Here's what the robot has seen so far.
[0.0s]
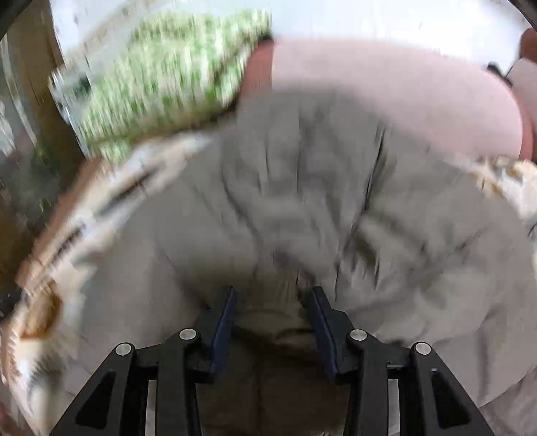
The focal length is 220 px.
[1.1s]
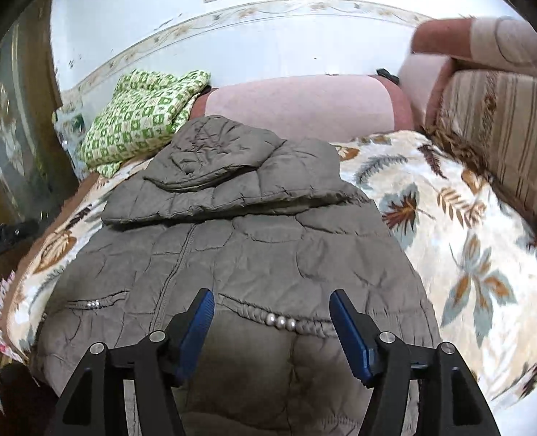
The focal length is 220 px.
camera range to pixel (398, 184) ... 0.371 meters
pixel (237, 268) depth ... 0.235 meters
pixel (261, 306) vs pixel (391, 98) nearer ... pixel (261, 306)
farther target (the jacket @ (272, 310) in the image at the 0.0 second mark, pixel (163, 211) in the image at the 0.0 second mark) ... pixel (163, 211) in the image at the 0.0 second mark
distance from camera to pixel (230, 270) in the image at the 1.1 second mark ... 0.234 meters
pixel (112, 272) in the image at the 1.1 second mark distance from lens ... 0.255 meters
